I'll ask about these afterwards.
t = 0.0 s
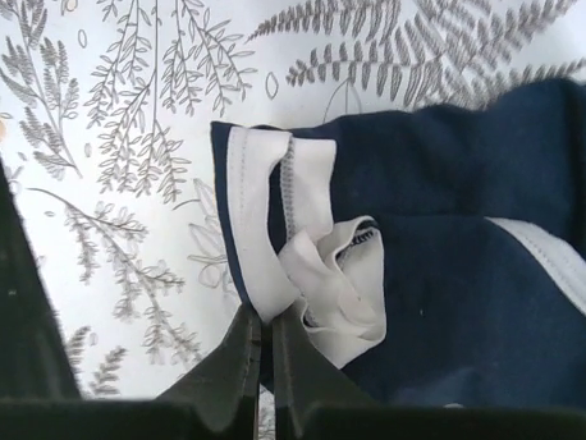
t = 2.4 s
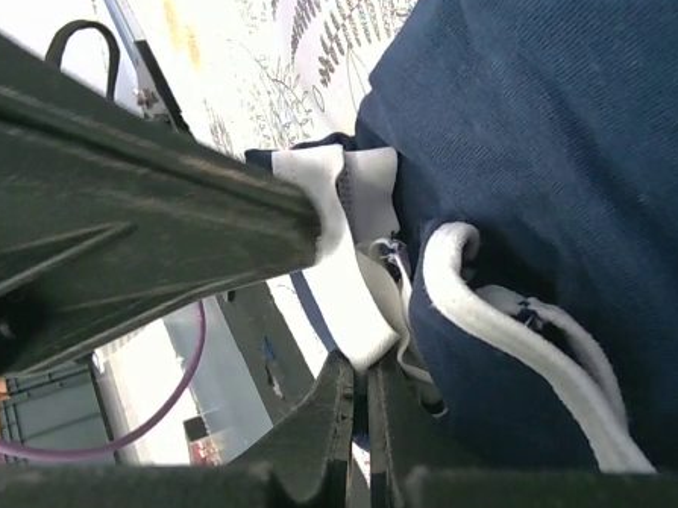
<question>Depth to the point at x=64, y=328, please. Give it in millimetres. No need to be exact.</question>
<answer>137 mm</answer>
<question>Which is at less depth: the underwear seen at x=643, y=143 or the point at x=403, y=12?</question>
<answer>The underwear seen at x=643, y=143</answer>
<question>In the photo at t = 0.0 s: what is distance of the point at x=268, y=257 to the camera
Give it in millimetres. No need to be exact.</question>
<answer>130 mm</answer>
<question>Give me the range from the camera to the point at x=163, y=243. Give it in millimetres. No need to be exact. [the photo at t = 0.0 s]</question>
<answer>197 mm</answer>
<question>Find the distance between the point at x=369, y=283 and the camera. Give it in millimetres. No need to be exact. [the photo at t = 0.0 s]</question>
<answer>141 mm</answer>
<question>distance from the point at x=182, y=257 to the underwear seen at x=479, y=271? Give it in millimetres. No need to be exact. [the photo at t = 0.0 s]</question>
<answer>108 mm</answer>
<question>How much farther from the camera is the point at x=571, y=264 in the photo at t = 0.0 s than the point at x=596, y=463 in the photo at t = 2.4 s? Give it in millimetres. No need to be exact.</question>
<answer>57 mm</answer>
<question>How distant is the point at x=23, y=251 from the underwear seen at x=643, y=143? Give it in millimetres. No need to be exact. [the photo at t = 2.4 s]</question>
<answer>112 mm</answer>
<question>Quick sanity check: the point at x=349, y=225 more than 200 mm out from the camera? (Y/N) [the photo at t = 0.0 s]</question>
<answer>N</answer>
